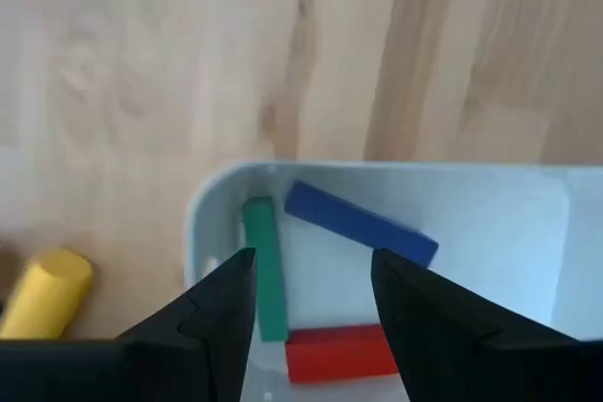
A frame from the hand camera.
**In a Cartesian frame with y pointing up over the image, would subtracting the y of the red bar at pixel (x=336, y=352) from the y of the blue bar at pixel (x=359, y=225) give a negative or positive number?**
Positive

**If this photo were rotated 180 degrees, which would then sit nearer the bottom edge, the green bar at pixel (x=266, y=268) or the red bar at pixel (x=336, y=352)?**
The green bar

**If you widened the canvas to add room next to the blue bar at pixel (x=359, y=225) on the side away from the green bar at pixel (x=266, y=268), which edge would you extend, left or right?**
Right

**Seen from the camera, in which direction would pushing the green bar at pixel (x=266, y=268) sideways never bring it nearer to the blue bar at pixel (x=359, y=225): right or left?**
Left

